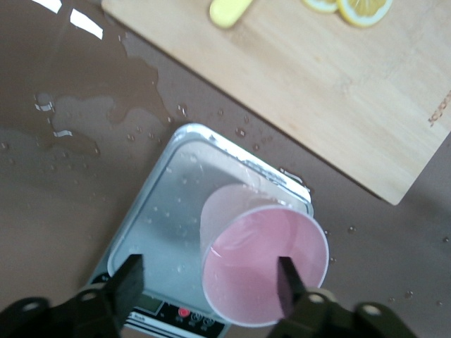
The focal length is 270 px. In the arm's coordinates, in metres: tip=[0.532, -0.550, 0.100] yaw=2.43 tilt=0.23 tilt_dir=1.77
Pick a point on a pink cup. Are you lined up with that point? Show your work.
Pink cup: pixel (248, 230)
Spot straight below the gripper: (203, 242)
Gap right in the picture: about 0.041 m
Gap up in the picture: about -0.004 m
Picture right, in the arm's axes = (cos(yaw), sin(yaw)) = (cos(2.43), sin(2.43)) = (-0.757, 0.653)
Picture up, in the arm's axes = (-sin(yaw), cos(yaw)) = (-0.653, -0.757)
Move = gap right * picture right + gap up * picture up = 0.041 * (-0.757, 0.653) + (-0.004) * (-0.653, -0.757) = (-0.028, 0.030) m
Goal = tip + move = (0.532, -0.550) + (-0.028, 0.030) = (0.504, -0.520) m
Distance to move = sqrt((-0.028)^2 + 0.030^2) = 0.041 m
Lined up (within 0.02 m)? 0.041 >= 0.02, so no
